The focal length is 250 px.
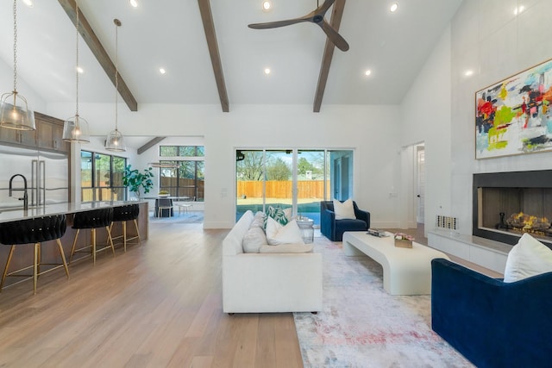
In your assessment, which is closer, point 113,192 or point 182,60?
point 182,60

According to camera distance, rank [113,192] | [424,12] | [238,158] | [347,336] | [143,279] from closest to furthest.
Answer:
[347,336] → [143,279] → [424,12] → [238,158] → [113,192]

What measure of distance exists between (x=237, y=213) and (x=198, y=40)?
432 cm

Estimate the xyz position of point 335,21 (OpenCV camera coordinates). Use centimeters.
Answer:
(109, -297, 452)

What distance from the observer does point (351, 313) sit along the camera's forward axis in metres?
2.39

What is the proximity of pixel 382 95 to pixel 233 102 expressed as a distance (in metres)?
4.00

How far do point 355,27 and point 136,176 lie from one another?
9.38 meters

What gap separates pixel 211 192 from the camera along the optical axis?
680 cm

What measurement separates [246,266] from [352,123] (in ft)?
18.7

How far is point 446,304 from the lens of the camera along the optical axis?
192cm

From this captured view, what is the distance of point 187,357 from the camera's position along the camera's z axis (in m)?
1.80

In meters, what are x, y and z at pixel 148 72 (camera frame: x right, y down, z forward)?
(-3.05, -2.67, 5.95)

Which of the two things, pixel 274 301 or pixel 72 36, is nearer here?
pixel 274 301

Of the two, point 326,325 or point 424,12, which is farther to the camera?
point 424,12

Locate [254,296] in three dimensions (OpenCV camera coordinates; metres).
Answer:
(-0.20, 1.05, 2.32)

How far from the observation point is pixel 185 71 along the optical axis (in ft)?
19.4

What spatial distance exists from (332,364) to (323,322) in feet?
1.72

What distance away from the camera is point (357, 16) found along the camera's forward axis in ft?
15.9

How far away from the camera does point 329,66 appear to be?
547 centimetres

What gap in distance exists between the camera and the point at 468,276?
170 centimetres

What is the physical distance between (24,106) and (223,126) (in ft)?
13.6

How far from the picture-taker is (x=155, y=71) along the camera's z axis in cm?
591

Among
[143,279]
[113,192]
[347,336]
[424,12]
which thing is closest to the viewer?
[347,336]
